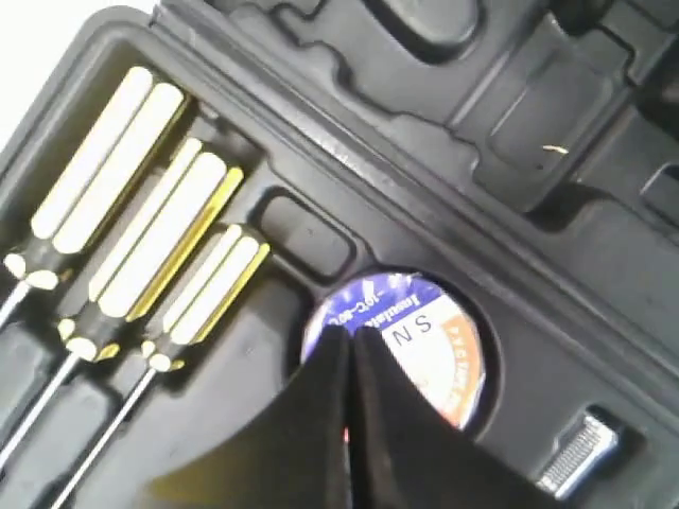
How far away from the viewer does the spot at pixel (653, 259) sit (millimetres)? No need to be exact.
145

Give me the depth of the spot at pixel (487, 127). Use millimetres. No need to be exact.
170

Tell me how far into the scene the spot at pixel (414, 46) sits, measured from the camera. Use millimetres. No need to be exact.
170

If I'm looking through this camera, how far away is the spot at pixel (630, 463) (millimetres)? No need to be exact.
153

